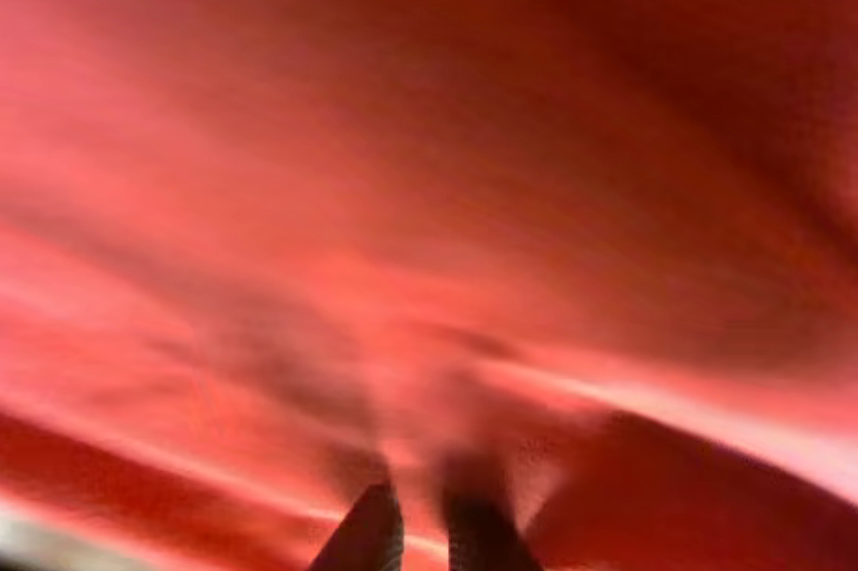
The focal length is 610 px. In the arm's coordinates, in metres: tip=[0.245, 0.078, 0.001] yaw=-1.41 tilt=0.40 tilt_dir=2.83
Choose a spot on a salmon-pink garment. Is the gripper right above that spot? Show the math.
Salmon-pink garment: pixel (248, 198)
Going straight down, the gripper lands at: (423, 508)
Error right in the image ≈ -0.018 m
Error up in the image ≈ 0.056 m
Image right, in the arm's axes = (cos(yaw), sin(yaw)) = (cos(-1.41), sin(-1.41)) = (0.160, -0.987)
Image up, in the arm's axes = (-sin(yaw), cos(yaw)) = (0.987, 0.160)
Move = error right × image right + error up × image up = -0.018 × (0.160, -0.987) + 0.056 × (0.987, 0.160) = (0.052, 0.027) m
New position = tip + move = (0.245, 0.078) + (0.052, 0.027) = (0.297, 0.105) m
Length of the move = √(0.052² + 0.027²) = 0.059 m
Lined up (within 0.02 m)? 0.059 ≥ 0.02, so no
